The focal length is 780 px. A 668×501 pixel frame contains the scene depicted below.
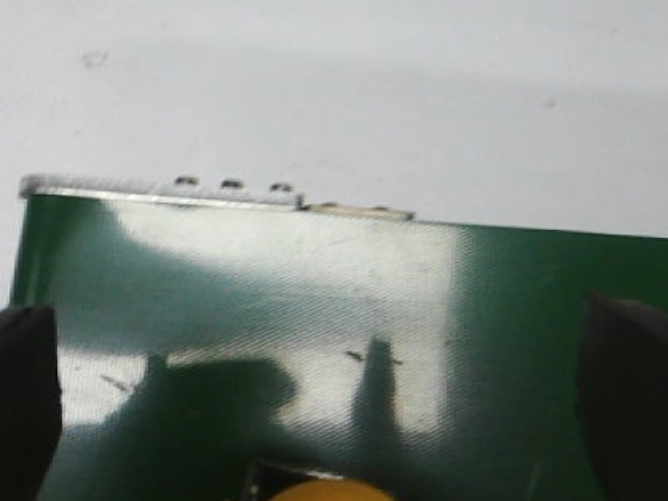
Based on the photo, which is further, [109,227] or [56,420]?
[109,227]

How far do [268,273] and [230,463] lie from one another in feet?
0.165

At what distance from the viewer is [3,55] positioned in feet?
0.951

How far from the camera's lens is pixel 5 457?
0.307 feet

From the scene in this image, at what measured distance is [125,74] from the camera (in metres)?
0.294

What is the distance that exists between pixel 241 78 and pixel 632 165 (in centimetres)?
15.6

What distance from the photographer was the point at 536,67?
12.28 inches

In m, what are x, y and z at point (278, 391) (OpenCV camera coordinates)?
(-0.015, 0.038, 0.215)

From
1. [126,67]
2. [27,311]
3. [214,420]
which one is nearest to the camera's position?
[27,311]

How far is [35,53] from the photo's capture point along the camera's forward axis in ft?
0.955

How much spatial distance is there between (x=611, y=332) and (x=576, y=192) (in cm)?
21.1

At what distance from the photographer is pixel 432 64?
0.308m

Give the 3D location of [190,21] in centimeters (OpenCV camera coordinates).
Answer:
(-5.6, -9.0, 30.0)

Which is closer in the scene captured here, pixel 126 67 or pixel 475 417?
pixel 475 417

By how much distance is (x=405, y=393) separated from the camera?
0.718ft

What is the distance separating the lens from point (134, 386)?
0.691ft

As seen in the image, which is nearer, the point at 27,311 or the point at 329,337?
the point at 27,311

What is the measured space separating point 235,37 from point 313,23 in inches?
1.25

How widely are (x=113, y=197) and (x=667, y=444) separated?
0.536 ft

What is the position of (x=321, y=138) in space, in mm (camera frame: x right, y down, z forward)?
(-5, -43, 298)

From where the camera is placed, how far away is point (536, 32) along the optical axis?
12.38 inches

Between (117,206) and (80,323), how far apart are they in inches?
1.28

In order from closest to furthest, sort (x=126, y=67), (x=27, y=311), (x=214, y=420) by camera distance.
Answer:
1. (x=27, y=311)
2. (x=214, y=420)
3. (x=126, y=67)
